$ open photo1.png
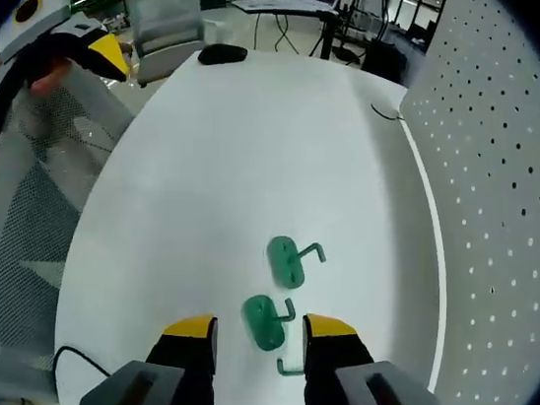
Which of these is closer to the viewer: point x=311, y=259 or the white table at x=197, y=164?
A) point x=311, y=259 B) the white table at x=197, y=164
A) point x=311, y=259
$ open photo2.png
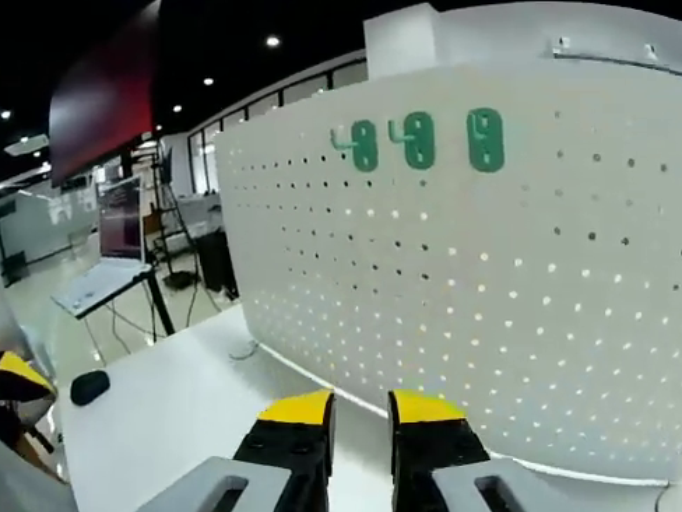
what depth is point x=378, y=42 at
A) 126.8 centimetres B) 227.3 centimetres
B) 227.3 centimetres
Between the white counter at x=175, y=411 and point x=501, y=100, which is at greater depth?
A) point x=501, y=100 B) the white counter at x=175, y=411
B) the white counter at x=175, y=411
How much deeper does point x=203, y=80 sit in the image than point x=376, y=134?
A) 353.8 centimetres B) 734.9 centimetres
A) 353.8 centimetres
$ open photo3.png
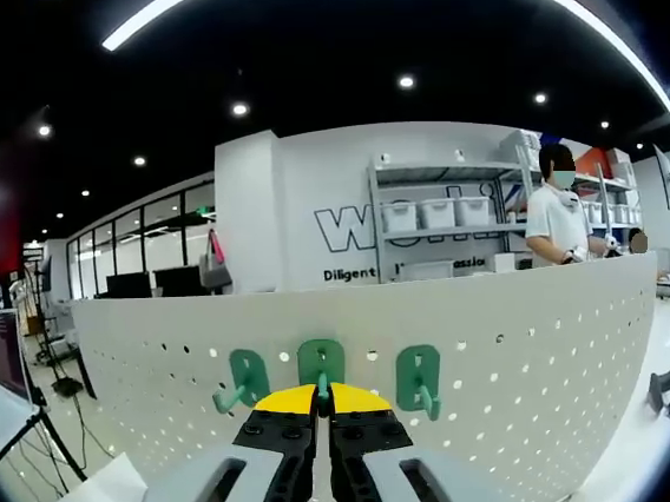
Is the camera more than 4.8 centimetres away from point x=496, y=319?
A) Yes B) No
A) Yes
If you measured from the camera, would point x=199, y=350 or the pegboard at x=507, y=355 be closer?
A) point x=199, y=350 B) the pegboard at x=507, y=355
B) the pegboard at x=507, y=355
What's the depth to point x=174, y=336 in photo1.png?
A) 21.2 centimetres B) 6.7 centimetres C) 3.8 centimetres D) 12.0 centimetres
B) 6.7 centimetres
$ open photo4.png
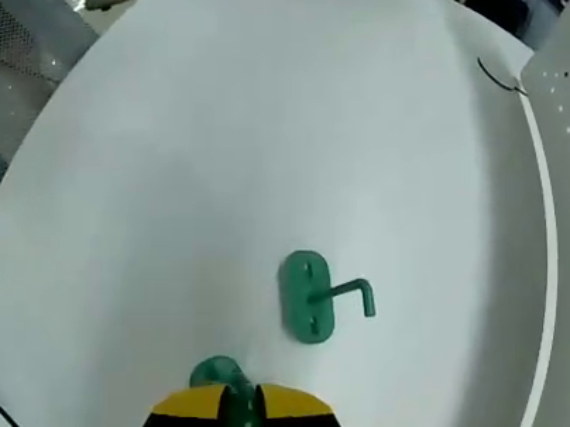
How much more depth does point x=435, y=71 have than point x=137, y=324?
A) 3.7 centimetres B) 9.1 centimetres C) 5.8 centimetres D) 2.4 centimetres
B) 9.1 centimetres
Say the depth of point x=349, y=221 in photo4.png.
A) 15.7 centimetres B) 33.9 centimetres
A) 15.7 centimetres
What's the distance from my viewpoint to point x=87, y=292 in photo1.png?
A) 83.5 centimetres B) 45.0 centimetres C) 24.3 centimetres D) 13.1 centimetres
D) 13.1 centimetres
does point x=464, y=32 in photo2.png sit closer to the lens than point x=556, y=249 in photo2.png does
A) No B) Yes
A) No
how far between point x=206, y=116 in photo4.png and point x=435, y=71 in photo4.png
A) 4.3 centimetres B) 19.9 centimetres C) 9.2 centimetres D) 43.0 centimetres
B) 19.9 centimetres
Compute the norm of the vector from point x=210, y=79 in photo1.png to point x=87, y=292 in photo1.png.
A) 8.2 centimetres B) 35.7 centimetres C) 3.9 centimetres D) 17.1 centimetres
B) 35.7 centimetres
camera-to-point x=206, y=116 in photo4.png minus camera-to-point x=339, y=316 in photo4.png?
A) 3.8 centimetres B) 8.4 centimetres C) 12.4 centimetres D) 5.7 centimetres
A) 3.8 centimetres
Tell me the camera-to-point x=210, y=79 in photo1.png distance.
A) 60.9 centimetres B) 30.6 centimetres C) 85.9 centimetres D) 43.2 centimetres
B) 30.6 centimetres
